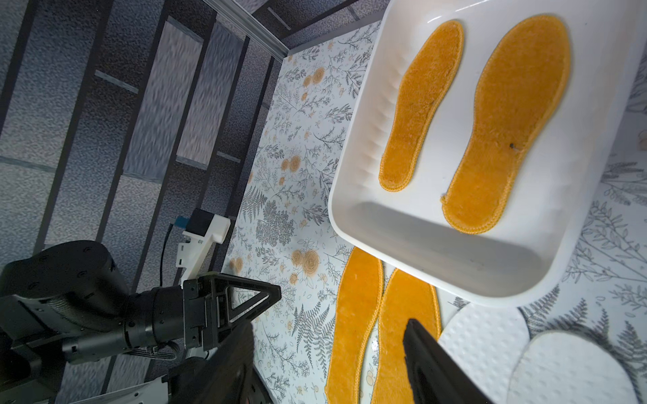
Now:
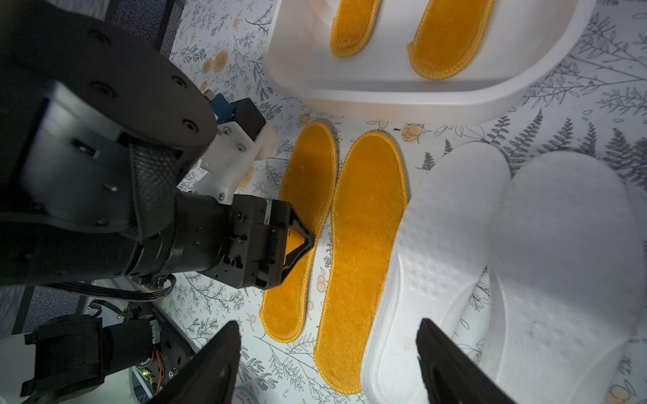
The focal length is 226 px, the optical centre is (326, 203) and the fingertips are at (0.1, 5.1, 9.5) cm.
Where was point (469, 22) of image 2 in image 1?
[491, 195]
